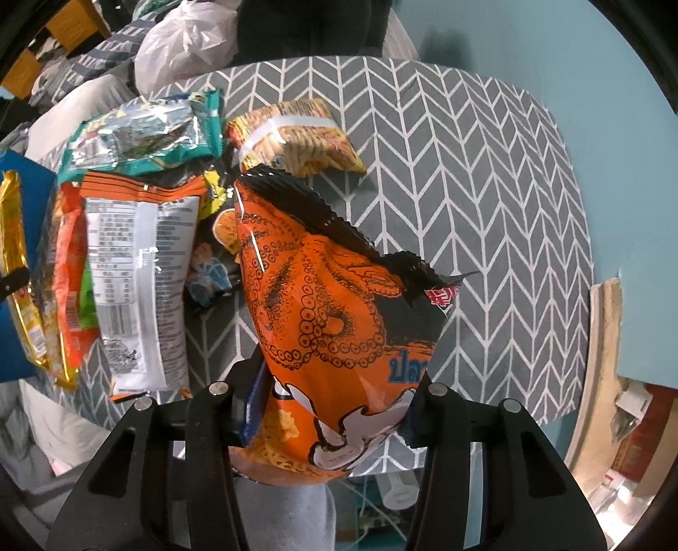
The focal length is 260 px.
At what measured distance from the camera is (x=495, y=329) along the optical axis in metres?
0.21

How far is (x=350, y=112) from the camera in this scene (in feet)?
0.73

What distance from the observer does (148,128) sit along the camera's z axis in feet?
0.61

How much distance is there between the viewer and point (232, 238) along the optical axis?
0.19 meters

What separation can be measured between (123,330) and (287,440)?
150 mm

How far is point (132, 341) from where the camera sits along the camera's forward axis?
0.487ft

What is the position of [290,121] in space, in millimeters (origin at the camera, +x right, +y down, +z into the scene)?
(-29, -121, 180)

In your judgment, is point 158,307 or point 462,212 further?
point 462,212

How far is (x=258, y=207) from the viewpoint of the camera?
88 millimetres

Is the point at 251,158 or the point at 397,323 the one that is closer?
the point at 397,323

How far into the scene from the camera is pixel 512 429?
0.173 ft

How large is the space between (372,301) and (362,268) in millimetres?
13

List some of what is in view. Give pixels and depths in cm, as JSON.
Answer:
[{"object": "orange bag", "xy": [335, 314], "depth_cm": 7.7}]

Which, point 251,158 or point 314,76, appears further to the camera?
point 314,76

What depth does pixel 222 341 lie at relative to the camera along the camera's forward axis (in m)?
0.21

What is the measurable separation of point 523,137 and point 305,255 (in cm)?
33.8

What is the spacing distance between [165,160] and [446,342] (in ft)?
1.01

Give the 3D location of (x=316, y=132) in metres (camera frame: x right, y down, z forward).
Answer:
(-0.009, -0.112, 0.186)
